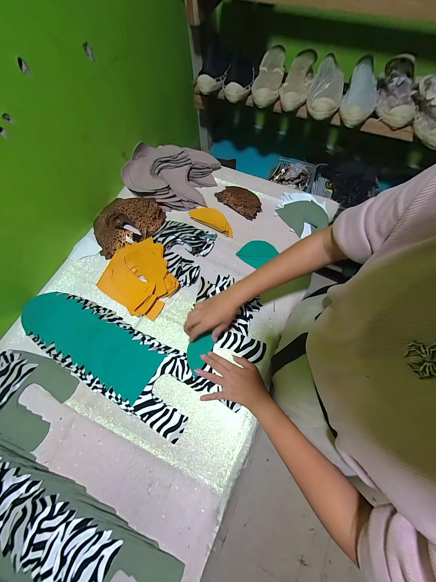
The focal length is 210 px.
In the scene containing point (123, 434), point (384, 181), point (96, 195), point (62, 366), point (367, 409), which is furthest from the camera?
point (384, 181)

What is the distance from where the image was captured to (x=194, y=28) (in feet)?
1.896

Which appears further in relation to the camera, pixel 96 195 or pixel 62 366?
pixel 96 195

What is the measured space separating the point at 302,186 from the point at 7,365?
1.021 m

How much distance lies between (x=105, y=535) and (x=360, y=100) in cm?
114.1

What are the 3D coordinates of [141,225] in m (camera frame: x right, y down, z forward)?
(-0.221, -0.186, 0.596)

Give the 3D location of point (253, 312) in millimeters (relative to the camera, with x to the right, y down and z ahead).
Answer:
(85, 53, 511)

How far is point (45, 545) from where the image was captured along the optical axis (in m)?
0.347

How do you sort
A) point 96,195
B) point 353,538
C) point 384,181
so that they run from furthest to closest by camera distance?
point 384,181, point 96,195, point 353,538

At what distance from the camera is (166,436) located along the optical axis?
415 millimetres

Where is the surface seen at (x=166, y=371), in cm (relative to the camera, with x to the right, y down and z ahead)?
(-11.7, 17.9, 45.7)

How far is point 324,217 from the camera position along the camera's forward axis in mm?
584

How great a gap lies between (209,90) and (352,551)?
971 millimetres

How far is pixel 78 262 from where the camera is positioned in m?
0.561

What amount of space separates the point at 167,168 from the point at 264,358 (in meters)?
0.595

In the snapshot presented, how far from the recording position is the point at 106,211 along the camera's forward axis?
588 millimetres

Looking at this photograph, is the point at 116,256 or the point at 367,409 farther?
the point at 116,256

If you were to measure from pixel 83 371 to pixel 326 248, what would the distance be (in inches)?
21.82

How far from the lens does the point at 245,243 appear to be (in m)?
0.591

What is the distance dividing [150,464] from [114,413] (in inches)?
4.85

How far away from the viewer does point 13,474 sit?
15.02 inches

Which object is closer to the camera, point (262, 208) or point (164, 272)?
point (164, 272)

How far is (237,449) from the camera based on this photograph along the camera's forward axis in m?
0.411
